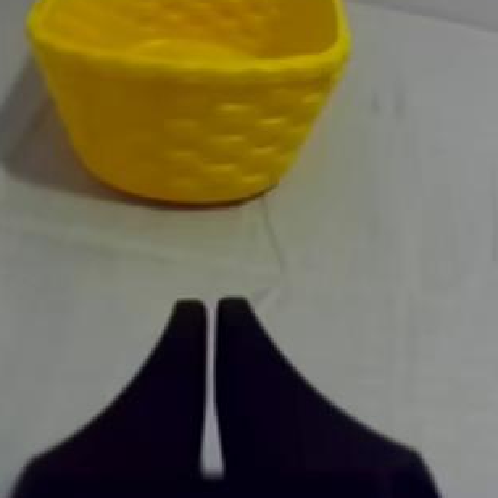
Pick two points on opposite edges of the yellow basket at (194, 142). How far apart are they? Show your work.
True span ≈ 17.8 cm
Edge pixels: (36, 59), (346, 66)
Span in the image = √((346 - 36)² + (66 - 59)²) = 310 px
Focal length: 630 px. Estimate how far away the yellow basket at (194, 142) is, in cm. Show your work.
Depth = focal length × true span / span in the image = 630 × 17.8 / 310 = 36.2 cm
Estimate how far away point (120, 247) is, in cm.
39.1
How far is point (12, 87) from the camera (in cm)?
51.7
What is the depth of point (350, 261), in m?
0.389
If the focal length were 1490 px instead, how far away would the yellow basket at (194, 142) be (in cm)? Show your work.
Depth = focal length × true span / span in the image = 1490 × 17.8 / 310 = 85.6 cm
